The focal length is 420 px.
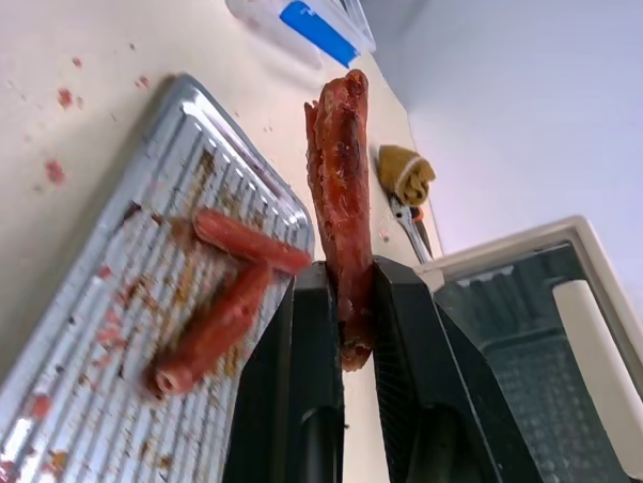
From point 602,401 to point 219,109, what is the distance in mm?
289

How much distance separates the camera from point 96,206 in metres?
0.165

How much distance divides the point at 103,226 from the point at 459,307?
324 mm

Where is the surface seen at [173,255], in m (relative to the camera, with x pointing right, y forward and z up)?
(-0.066, 0.188, -0.007)

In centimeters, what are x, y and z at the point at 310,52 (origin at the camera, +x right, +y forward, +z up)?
(-1.1, 41.9, 18.8)

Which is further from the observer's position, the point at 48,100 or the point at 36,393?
the point at 48,100

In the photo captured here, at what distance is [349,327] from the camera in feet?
0.277

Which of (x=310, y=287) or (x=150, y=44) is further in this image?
(x=150, y=44)

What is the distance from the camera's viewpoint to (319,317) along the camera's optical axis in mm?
70

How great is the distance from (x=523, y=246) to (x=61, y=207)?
0.353m

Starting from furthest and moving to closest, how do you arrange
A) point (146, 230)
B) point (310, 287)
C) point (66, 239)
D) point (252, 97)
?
point (252, 97) > point (146, 230) > point (66, 239) > point (310, 287)

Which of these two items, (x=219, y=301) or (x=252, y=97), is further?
(x=252, y=97)

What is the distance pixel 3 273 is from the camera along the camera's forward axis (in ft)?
0.422

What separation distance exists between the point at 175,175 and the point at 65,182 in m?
0.054

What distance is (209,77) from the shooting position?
270 millimetres

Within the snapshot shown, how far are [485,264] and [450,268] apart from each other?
0.104 feet

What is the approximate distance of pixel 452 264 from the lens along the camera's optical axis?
0.395 m

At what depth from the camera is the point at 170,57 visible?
23.8 cm

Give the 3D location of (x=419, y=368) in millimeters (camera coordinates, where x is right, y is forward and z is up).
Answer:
(14, 61, -18)

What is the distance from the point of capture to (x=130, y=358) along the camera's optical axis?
0.156 metres

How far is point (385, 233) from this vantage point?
50.0cm

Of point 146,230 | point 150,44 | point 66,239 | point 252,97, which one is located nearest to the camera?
point 66,239
